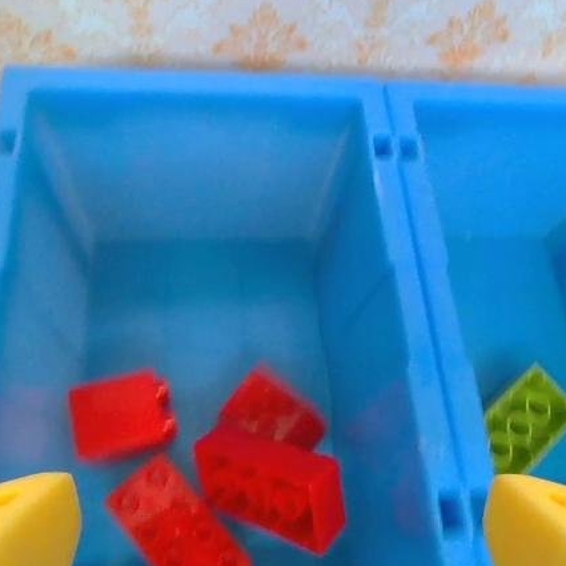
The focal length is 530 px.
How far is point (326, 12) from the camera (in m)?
0.316
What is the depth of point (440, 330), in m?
0.177
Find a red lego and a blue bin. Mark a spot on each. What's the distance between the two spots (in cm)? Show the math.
Red lego: at (199, 562), depth: about 21.8 cm
Blue bin: at (196, 229), depth: about 29.2 cm
Offset across the image: about 15.0 cm
Depth offset = 29.2 - 21.8 = 7.4 cm
Total distance = sqrt(offset across the image^2 + depth offset^2) = sqrt(15.0^2 + 7.4^2) = 16.7 cm
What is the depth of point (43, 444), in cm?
20.0
